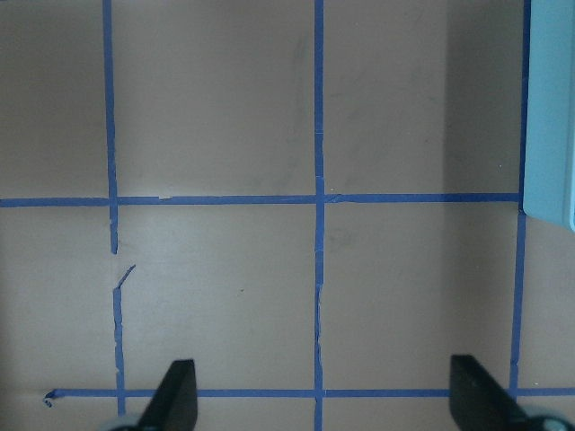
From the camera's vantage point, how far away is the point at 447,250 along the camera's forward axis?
499 millimetres

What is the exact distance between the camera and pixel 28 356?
1.696 feet

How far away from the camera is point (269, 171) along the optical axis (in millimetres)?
493

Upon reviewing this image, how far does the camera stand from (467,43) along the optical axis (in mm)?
477

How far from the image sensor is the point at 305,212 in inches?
19.55

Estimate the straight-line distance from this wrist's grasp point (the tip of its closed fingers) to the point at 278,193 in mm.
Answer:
347

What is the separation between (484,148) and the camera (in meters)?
0.49

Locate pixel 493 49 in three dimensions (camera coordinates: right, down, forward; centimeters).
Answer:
(23.2, -18.8, 47.7)

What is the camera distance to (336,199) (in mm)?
495

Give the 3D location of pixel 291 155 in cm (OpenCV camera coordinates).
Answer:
(-0.2, -6.7, 49.1)

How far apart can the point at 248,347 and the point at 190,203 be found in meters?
0.19

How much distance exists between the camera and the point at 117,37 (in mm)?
481

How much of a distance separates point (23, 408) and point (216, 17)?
0.54 m

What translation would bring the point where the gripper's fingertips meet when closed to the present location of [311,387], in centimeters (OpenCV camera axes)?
(1.2, 15.7, 35.6)

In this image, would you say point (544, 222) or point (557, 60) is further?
point (544, 222)

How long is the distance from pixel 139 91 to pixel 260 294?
281 mm

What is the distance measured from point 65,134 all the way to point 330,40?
1.085 ft

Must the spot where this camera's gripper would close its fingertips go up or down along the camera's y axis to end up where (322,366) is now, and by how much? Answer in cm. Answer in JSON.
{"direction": "down", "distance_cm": 13.1}

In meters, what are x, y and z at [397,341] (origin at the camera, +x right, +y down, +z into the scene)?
(0.128, 0.158, 0.509)

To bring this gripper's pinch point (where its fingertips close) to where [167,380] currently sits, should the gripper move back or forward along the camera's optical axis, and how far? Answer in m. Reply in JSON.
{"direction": "back", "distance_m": 0.032}

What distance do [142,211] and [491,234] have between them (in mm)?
420

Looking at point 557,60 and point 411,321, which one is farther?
point 411,321

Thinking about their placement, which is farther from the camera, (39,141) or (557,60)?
(39,141)

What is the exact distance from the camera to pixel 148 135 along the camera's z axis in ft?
1.61

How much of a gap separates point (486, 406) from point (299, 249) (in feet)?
1.26
